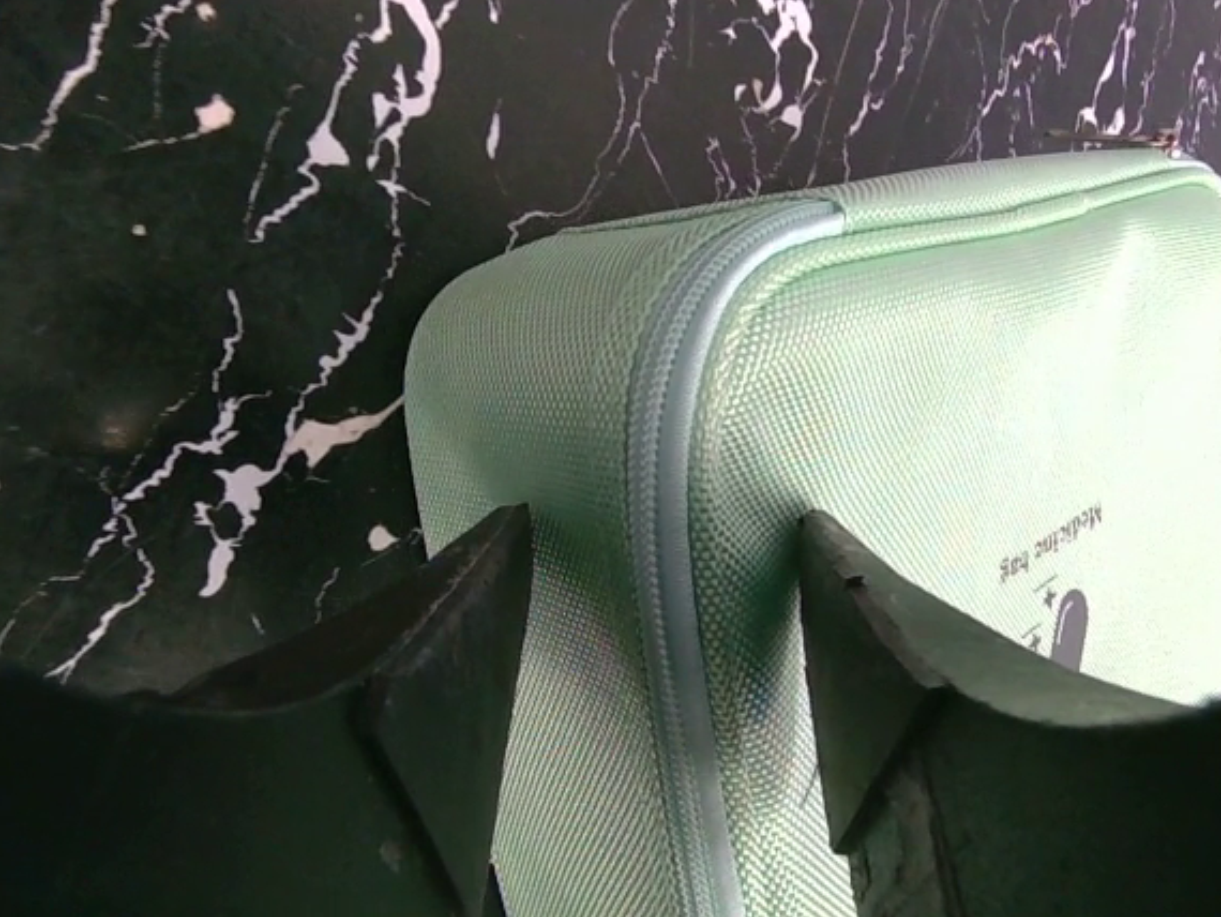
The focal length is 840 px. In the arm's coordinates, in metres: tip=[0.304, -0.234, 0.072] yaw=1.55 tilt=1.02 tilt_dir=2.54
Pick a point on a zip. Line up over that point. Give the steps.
Zip: pixel (669, 373)
Going straight down, the gripper lands at: (658, 531)
Offset right in the image ~ -0.017 m
Offset up in the image ~ 0.029 m
Image right, in the arm's axes = (cos(yaw), sin(yaw)) = (cos(1.55), sin(1.55)) = (0.021, 1.000)
Image up, in the arm's axes = (-sin(yaw), cos(yaw)) = (-1.000, 0.021)
Move = offset right * image right + offset up * image up = -0.017 * (0.021, 1.000) + 0.029 * (-1.000, 0.021) = (-0.029, -0.016) m
Target = tip + move = (0.304, -0.234) + (-0.029, -0.016) = (0.275, -0.250) m
Distance to move = sqrt((-0.029)**2 + (-0.016)**2) = 0.033 m
Lined up before the move (within 0.02 m)? 0.033 >= 0.02, so no
